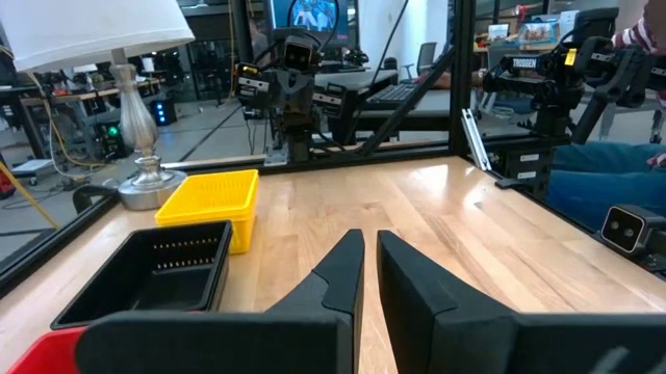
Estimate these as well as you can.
am i right that the point at (544, 247) is further from camera than the point at (349, 272)
Yes or no? yes
the point at (649, 230) further from lens than the point at (493, 147)
Yes or no? no
Work out how far the point at (339, 133) is from the camera's viewpoint. Roughly is fine. 1.05 metres
Okay, the point at (71, 175) versus the point at (580, 258): which one's closer to the camera? the point at (580, 258)
How far would I have to move to get from the point at (544, 247) to the point at (339, 133) in a straight line? Roughly is fine. 0.73 metres
